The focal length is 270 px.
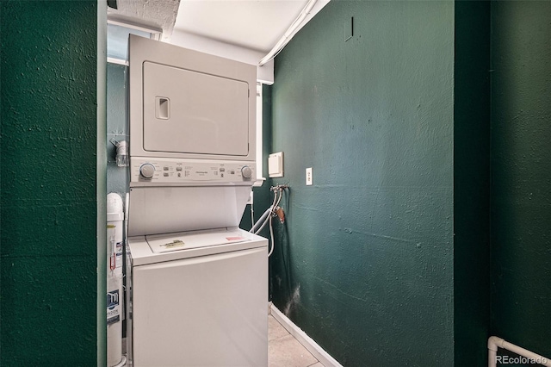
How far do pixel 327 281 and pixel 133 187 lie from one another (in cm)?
156

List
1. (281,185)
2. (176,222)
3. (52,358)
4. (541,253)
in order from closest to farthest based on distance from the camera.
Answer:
(52,358) → (541,253) → (176,222) → (281,185)

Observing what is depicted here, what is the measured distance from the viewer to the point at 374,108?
1.73 meters

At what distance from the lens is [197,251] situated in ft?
5.08

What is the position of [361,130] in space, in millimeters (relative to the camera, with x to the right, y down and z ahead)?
(576, -356, 1827)

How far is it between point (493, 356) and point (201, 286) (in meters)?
1.53

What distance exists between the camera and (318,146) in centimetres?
226

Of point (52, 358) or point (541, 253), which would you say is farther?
point (541, 253)

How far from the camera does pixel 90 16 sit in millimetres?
855

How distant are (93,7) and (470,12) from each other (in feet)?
5.29

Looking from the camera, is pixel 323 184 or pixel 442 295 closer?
pixel 442 295

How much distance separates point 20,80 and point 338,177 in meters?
1.76

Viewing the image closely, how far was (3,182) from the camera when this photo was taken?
78cm

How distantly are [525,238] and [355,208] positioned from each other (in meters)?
0.87

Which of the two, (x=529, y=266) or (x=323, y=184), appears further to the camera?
(x=323, y=184)

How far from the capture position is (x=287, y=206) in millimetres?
2748

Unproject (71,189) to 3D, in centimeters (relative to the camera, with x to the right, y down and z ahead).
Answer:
(-63, 2, 84)

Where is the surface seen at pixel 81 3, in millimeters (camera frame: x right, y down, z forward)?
(-604, -561, 846)

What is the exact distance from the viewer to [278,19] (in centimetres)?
241

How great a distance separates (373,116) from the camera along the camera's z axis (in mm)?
1733

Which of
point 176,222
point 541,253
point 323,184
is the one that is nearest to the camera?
point 541,253

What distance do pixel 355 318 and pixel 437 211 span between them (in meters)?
0.98

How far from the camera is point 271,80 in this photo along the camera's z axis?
305 centimetres
